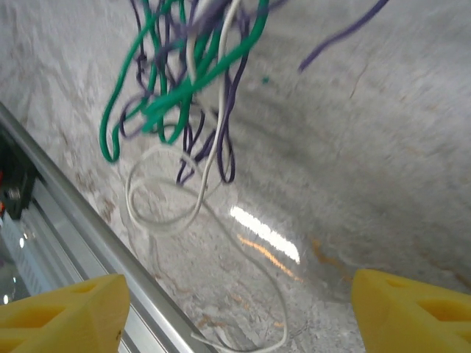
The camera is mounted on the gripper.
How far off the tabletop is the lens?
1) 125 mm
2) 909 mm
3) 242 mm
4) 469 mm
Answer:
1
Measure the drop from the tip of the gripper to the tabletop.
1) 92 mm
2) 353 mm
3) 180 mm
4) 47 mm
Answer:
4
